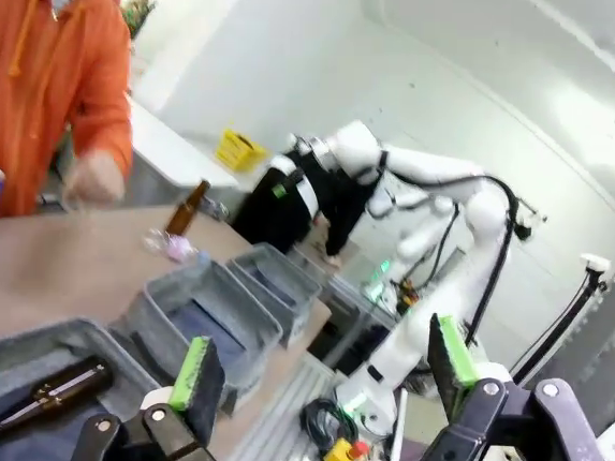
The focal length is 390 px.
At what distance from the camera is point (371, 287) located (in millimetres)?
2152

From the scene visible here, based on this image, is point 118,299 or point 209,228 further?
point 209,228

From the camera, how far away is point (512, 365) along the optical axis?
3318 millimetres

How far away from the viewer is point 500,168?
10.583 feet

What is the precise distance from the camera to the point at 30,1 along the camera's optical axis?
0.428 meters

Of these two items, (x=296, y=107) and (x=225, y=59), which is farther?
(x=296, y=107)

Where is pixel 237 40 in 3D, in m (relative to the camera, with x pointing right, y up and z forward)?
(-0.443, 1.217, 2.258)

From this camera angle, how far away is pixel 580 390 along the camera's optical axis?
252.6cm

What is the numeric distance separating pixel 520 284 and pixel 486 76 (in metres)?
1.915

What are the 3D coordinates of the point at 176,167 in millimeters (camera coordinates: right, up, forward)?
(-539, 259, 1530)

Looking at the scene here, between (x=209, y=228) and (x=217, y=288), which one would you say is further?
(x=209, y=228)

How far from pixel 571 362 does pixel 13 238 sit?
395.2 cm

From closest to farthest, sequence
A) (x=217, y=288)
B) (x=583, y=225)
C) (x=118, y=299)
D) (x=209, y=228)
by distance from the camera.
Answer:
(x=118, y=299) < (x=217, y=288) < (x=209, y=228) < (x=583, y=225)

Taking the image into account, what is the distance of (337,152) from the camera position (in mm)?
1117

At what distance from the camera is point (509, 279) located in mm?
3272

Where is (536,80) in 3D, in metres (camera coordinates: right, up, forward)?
(1.719, 1.127, 2.425)

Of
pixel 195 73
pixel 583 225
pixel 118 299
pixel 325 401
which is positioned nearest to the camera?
pixel 118 299

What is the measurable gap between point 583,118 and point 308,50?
7.610 ft

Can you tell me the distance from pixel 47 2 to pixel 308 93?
3.377 meters

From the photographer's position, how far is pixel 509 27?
2.065 meters

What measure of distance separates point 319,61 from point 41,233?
10.579ft

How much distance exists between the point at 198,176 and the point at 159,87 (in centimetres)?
90.2

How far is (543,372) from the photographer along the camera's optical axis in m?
3.179
